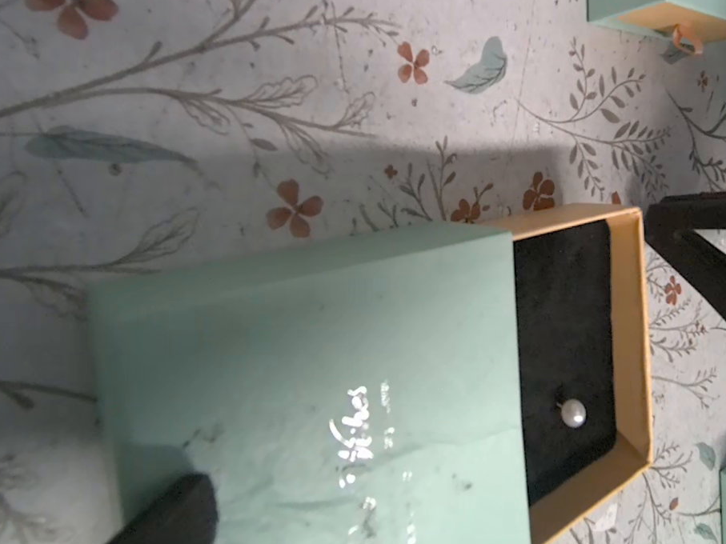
**How far is the single pearl earring near <575, 414> from where the picture was taken?**
Close to 16.8 centimeters.

**Depth ordering question: the point at <507, 431> in front of the mint sleeve near <306, 382> relative to the camera? Return a boolean.**
false

**Which is closer to where the photo was taken from, the point at <26, 522> or the point at <237, 328>?**
The point at <237, 328> sits closer.

**depth check: the point at <495, 126> vs the point at <210, 191>, which is farther**
The point at <495, 126> lies farther out.

